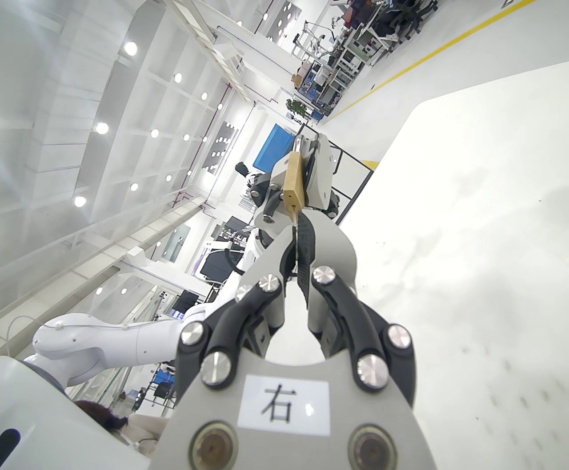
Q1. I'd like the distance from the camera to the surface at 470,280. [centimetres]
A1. About 24 centimetres from the camera.

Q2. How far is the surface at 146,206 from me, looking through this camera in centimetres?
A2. Somewhere near 497 centimetres.

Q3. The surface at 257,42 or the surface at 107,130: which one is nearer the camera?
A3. Pretty sure it's the surface at 107,130.

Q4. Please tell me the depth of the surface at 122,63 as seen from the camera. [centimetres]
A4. About 277 centimetres from the camera.

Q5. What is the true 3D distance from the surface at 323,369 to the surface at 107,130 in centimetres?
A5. Approximately 449 centimetres.

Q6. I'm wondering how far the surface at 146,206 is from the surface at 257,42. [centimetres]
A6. I get 456 centimetres.

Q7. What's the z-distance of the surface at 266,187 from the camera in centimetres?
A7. 20 centimetres, roughly.

